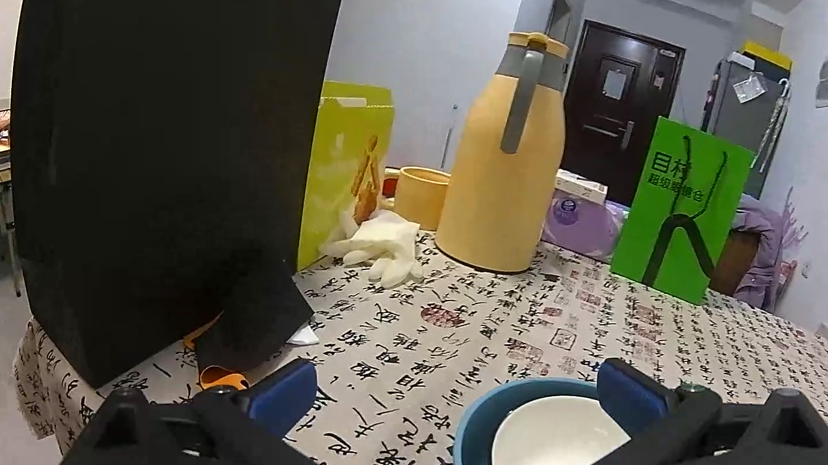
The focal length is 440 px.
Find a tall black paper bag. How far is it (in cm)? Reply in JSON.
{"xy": [176, 27], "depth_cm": 20.9}
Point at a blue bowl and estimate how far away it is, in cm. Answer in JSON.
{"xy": [484, 416], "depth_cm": 22.5}
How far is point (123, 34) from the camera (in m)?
0.174
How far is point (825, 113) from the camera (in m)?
1.770
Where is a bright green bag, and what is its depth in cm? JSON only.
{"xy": [671, 243], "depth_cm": 67.9}
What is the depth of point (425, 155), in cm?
316.2
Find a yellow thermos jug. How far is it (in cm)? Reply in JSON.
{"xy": [500, 190], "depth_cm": 56.0}
